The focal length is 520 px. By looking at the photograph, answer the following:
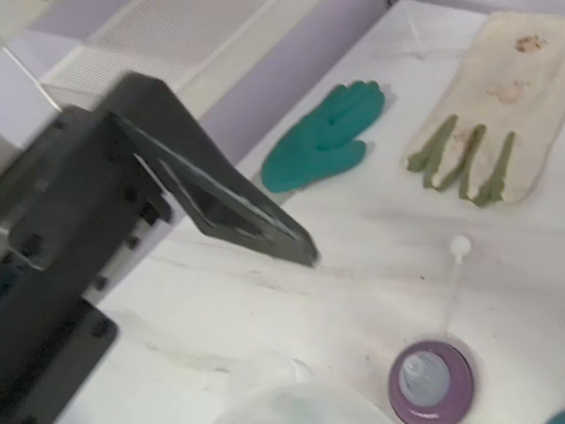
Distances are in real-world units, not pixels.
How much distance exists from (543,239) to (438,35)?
33.1 cm

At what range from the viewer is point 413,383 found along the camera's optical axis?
396 mm

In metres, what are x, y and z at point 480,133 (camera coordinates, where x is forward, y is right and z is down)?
(0.536, 0.207, -0.075)

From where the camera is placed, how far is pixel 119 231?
0.680 ft

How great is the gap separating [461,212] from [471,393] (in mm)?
176

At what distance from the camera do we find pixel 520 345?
0.406m

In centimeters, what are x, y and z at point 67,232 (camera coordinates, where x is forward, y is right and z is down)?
(17.9, -7.3, 0.7)

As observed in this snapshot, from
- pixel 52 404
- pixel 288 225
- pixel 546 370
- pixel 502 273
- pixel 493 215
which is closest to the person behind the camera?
pixel 288 225

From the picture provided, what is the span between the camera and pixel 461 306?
44.8 cm

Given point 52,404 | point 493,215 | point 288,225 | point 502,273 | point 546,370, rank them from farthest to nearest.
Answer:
point 493,215
point 502,273
point 546,370
point 52,404
point 288,225

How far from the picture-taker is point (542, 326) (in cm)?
40.6

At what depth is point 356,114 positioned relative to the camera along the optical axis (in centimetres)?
63.4

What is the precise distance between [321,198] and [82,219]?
43.9 cm

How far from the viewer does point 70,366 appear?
0.196 m

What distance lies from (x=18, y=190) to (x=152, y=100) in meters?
0.051

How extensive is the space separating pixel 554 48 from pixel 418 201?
21.8 centimetres

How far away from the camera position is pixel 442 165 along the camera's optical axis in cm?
53.6

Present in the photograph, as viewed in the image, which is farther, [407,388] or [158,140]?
[407,388]

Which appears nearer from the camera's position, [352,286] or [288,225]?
[288,225]

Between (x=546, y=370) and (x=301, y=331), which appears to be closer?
(x=546, y=370)

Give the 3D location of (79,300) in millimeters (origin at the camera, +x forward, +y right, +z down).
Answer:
(201, -77, 32)

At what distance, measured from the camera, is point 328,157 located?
0.615 m

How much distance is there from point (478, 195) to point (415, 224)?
2.59 inches
